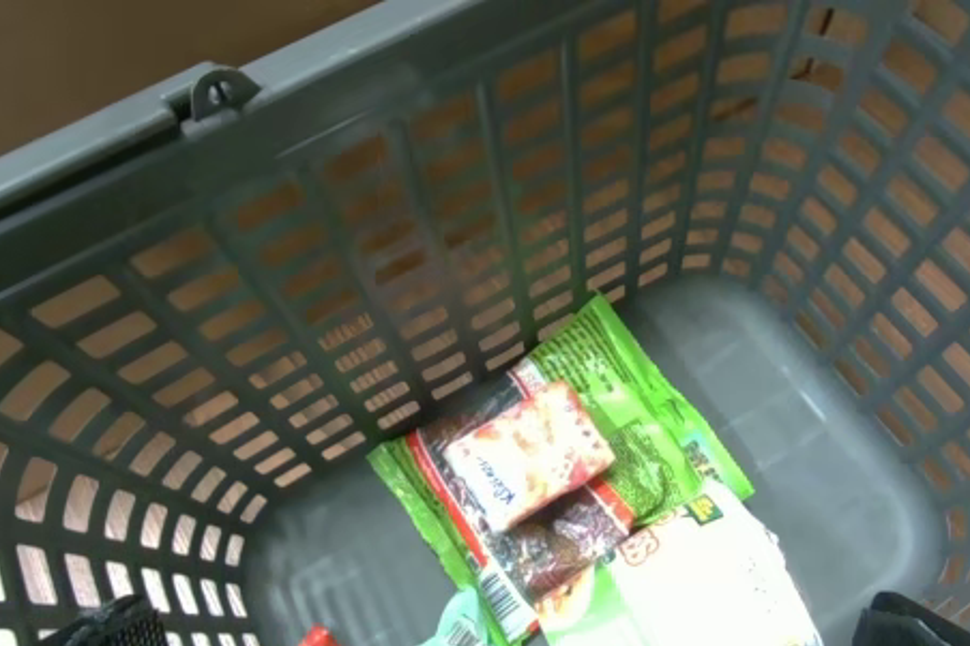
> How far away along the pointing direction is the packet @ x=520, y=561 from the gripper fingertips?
8.6 inches.
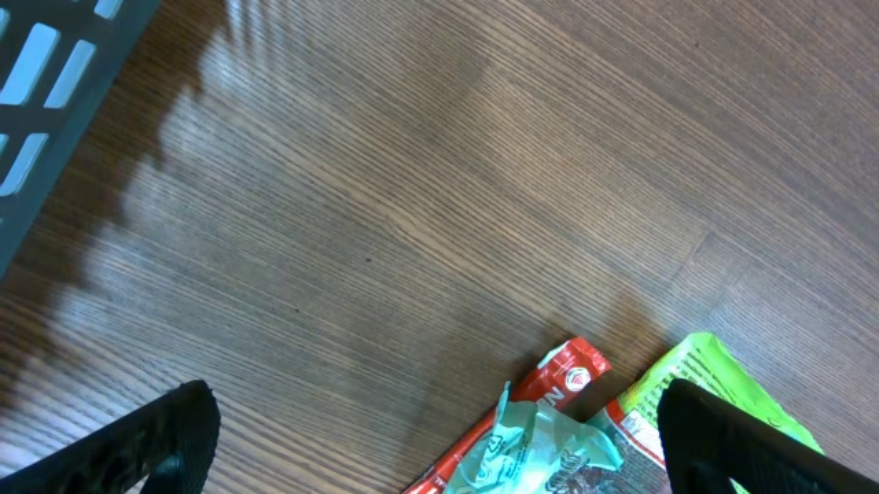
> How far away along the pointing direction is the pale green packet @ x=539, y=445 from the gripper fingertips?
3.2 inches.
